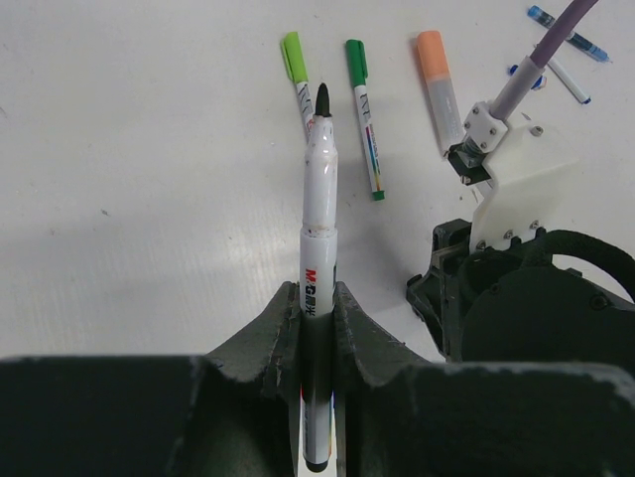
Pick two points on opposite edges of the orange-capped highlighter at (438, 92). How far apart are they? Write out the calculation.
Real size ≈ 2.2 cm
Edges: (429, 95), (453, 89)
Apparent size = √((453 - 429)² + (95 - 89)²) = 25 px
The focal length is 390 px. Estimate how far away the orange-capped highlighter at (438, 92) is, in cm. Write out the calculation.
Depth = focal length × real size / apparent size = 390 × 2.2 / 25 = 34.3 cm
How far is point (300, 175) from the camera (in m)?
0.32
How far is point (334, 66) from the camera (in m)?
0.34
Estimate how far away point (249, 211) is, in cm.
30.8
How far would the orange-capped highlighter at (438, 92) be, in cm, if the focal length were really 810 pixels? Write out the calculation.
Depth = focal length × real size / apparent size = 810 × 2.2 / 25 = 71.3 cm
